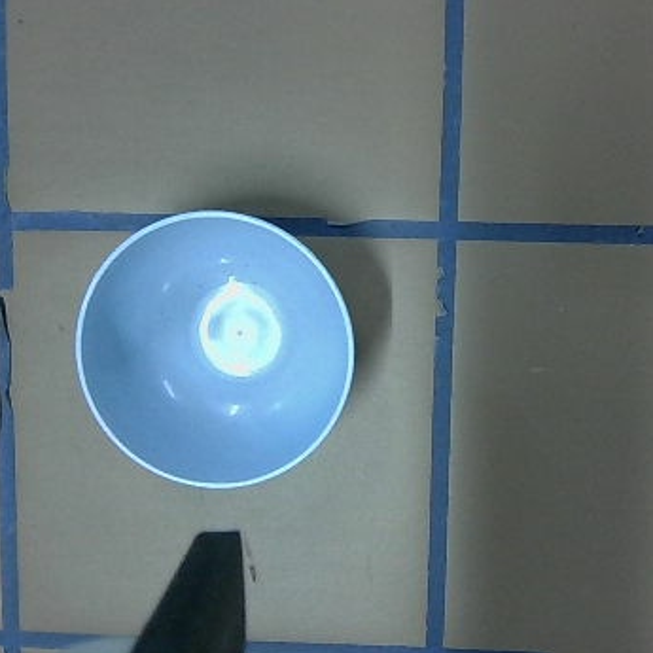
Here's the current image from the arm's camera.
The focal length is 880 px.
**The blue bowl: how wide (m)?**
roughly 0.14 m

